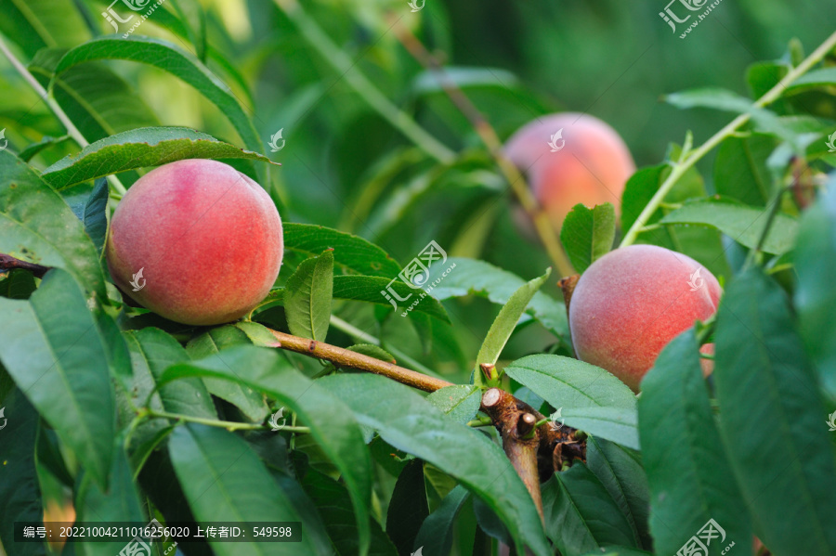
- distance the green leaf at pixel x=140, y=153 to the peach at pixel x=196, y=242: 4.0 centimetres.
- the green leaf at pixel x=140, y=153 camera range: 34.3 centimetres.
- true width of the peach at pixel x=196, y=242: 6.8 centimetres.
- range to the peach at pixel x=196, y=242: 34.9 centimetres.
